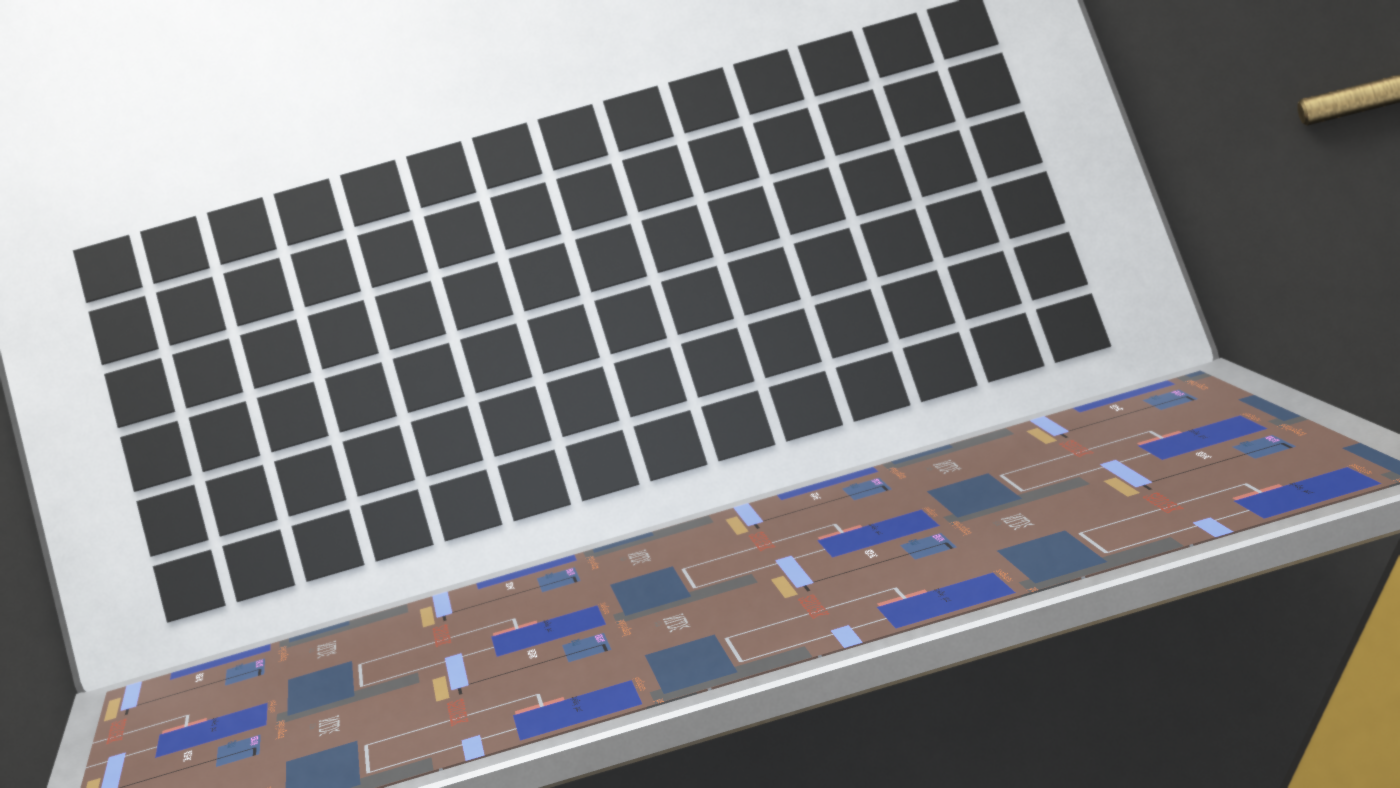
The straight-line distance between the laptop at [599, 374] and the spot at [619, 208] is 5 cm.
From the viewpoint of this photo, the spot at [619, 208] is 88 cm away.
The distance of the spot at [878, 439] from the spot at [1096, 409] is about 6 cm.
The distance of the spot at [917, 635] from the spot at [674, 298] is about 23 cm.
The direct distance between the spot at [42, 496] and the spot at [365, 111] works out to 14 cm.
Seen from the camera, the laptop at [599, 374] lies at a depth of 87 cm.
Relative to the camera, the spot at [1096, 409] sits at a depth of 84 cm.
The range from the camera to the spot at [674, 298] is 87 cm.
